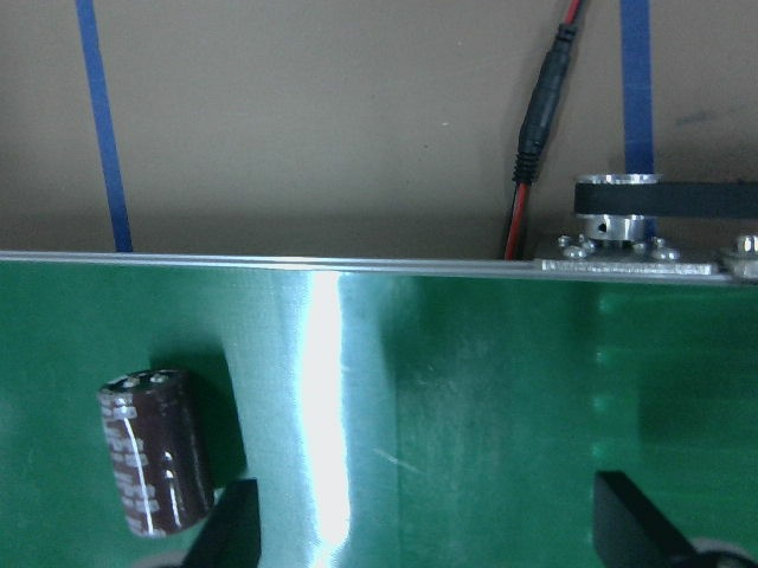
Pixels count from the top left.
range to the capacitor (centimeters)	19.1
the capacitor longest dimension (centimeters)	5.9
